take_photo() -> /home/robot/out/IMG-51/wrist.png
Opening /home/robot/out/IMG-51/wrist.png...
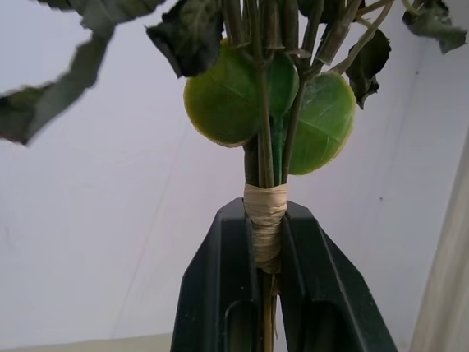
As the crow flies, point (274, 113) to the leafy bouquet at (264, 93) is 0.2 inches.
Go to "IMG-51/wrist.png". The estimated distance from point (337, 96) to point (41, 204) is 20.5 inches.
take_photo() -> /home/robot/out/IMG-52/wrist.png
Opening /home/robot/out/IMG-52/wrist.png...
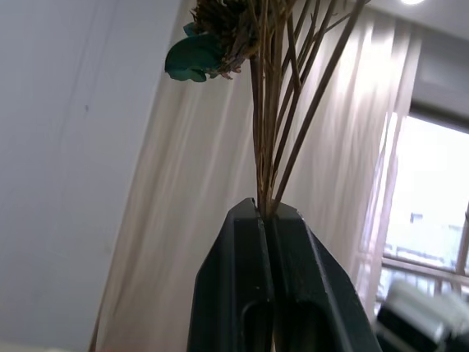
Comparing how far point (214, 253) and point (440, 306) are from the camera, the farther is point (440, 306).
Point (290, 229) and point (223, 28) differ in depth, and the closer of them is point (290, 229).
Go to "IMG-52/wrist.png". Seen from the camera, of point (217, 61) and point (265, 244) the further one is point (217, 61).
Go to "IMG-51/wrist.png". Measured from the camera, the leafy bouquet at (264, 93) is 3.3 inches away.
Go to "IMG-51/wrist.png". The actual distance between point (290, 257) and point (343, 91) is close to 2.0 inches.
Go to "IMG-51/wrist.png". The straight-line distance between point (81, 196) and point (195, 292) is 21.0 inches.
